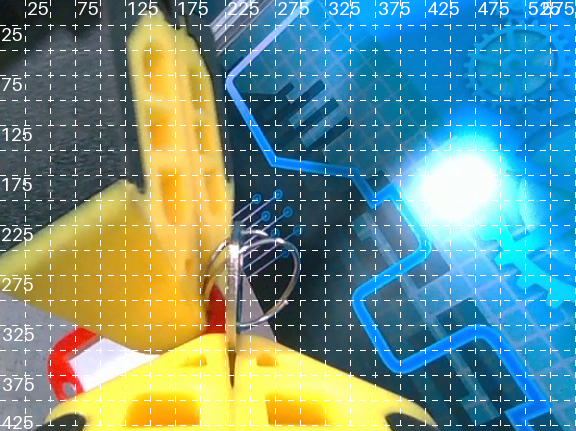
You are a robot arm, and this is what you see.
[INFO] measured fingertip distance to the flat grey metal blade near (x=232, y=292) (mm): 16
